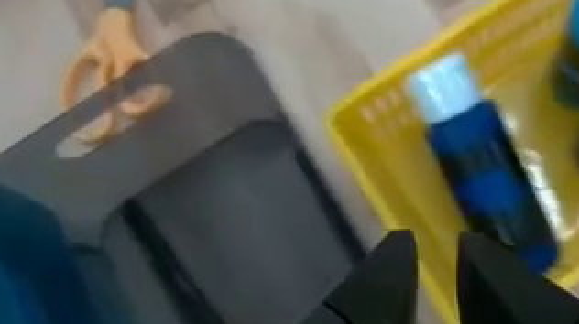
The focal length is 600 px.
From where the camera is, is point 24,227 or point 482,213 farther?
point 24,227

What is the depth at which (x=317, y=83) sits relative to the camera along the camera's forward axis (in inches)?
12.65

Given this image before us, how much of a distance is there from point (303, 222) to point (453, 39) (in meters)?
0.118

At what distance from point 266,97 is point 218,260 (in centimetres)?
8.7

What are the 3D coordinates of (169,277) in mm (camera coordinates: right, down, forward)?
(-59, 58, 315)

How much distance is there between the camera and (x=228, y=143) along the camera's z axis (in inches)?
12.86

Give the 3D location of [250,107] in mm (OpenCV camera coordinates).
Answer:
(-19, -28, 314)

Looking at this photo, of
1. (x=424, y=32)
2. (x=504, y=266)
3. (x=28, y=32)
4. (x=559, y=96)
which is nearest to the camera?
(x=504, y=266)

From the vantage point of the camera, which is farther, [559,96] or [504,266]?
[559,96]

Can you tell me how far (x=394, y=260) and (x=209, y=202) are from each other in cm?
23.9

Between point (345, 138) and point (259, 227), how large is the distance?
8.1 centimetres

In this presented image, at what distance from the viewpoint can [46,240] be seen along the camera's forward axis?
0.994ft

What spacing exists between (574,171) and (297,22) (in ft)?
0.550

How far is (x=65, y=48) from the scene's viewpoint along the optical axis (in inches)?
14.64

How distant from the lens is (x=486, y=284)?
80mm

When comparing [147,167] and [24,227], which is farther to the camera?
[147,167]

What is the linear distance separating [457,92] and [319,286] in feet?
0.393

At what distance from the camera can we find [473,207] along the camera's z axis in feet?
0.786

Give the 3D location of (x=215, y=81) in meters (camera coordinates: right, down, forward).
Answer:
(-0.033, -0.037, 0.280)

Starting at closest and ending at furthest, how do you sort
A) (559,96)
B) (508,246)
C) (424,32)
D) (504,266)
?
1. (504,266)
2. (508,246)
3. (559,96)
4. (424,32)

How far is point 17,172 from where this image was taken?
0.278m

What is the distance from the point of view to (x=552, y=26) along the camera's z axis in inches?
10.69

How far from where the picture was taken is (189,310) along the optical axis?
30.8 cm
